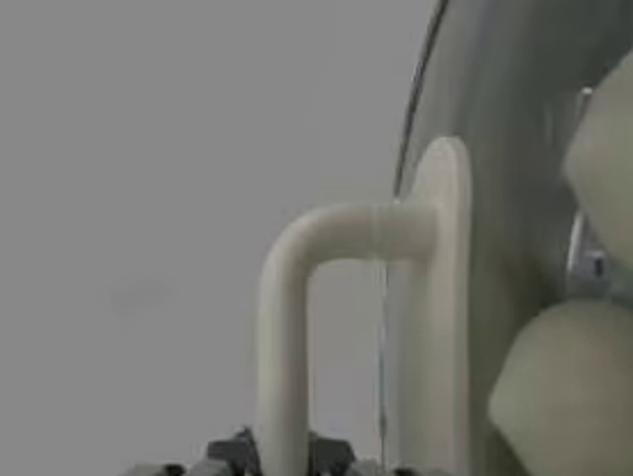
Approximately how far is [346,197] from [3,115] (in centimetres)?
24.5

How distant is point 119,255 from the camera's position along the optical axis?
1.662ft

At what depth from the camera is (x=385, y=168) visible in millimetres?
545

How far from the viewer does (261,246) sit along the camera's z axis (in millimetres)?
524

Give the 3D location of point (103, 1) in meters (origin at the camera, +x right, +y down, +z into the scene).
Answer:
(-0.150, -0.166, 0.522)

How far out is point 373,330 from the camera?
0.538 metres

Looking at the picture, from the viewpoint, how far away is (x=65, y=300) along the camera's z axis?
0.497 meters

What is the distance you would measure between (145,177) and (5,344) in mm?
147

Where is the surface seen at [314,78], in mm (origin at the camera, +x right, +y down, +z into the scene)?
(-3, -113, 543)

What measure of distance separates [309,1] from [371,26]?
0.048 metres

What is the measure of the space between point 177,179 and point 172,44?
9.6cm

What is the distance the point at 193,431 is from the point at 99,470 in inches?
2.67

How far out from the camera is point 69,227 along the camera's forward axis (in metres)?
0.502

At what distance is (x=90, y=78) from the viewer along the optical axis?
0.515 m

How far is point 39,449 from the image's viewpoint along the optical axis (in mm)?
484

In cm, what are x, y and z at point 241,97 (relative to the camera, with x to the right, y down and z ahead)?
(-5.5, -9.9, 53.2)

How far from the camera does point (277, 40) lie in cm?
54.1

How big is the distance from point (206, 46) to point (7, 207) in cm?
17.8
